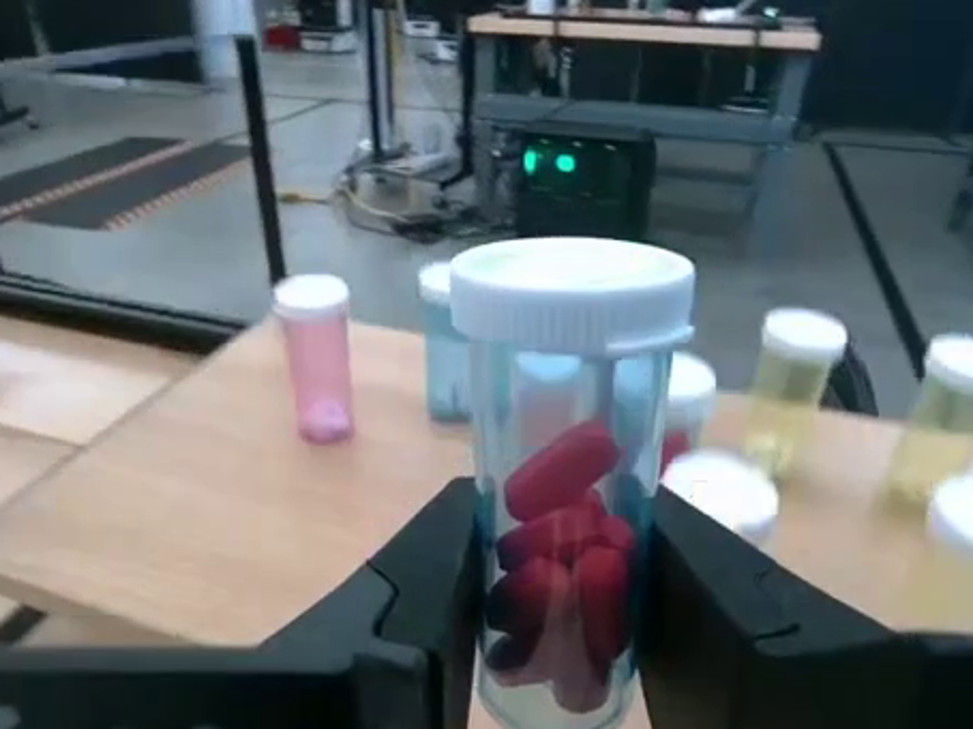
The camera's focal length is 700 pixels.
The depth of the pink bottle at pixel column 311, row 296 is 251 millimeters.
Measured end to end, the pink bottle at pixel column 311, row 296 is approximately 66 millimeters.
The breadth of the pink bottle at pixel column 311, row 296 is about 22 millimeters.
